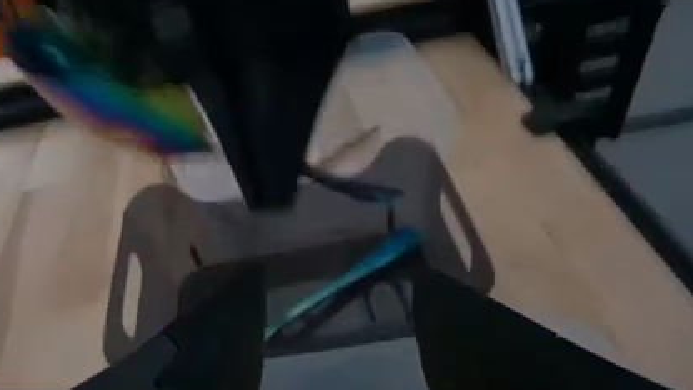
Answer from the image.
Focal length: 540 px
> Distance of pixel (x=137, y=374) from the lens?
6.1 cm.
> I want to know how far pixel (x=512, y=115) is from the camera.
49.8 cm.
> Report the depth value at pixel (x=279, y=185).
21.3 cm.
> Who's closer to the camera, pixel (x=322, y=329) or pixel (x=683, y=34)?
Pixel (x=322, y=329).
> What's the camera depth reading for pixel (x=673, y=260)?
36.6 cm.
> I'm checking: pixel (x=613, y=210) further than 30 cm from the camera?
Yes.
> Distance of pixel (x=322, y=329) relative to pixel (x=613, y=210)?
22.9 cm.
